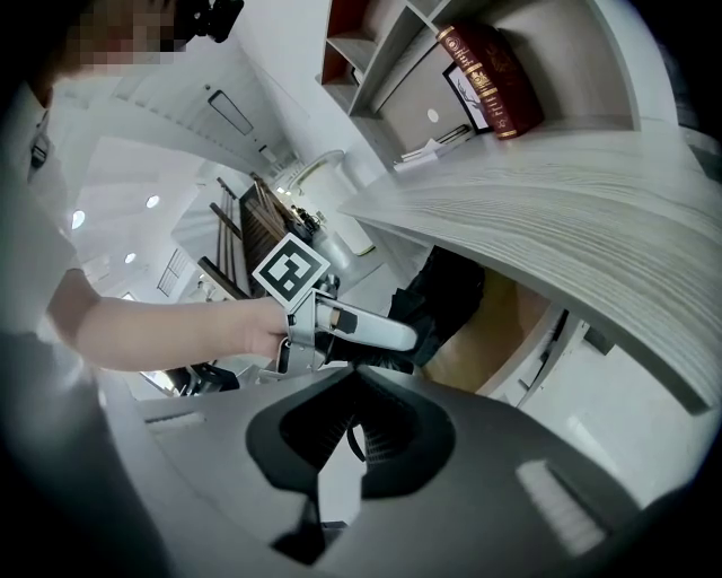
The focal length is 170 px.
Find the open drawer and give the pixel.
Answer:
(503, 326)

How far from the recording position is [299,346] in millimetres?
164

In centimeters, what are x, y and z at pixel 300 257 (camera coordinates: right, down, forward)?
(-6.2, -3.2, 17.0)

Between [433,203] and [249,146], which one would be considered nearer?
[433,203]

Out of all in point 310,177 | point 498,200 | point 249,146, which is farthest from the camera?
point 249,146

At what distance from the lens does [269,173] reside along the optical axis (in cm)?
397.7

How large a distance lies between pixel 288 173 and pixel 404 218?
5.46 m

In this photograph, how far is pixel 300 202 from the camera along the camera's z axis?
4.24 meters

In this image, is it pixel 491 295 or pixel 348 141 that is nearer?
pixel 491 295

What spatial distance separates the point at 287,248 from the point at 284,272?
0.088 ft

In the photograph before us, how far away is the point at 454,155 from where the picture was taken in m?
0.29

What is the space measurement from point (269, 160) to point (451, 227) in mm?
4975

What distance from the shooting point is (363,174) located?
1.37m

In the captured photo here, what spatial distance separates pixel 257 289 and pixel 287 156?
148.24 inches

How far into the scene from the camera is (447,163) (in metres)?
0.27

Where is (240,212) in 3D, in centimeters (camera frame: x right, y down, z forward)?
(-358.6, -230.1, 426.6)

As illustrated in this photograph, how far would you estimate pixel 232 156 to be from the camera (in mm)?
2315

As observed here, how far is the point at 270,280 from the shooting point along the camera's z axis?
0.537 ft
